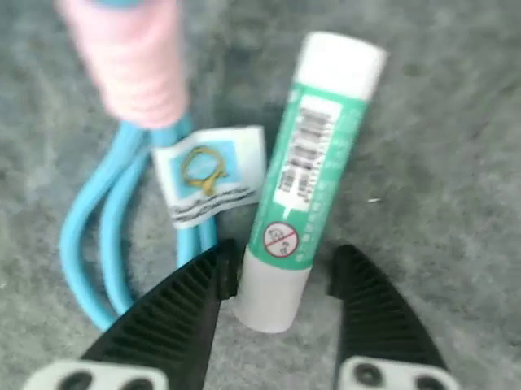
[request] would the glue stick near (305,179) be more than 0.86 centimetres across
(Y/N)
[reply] Y
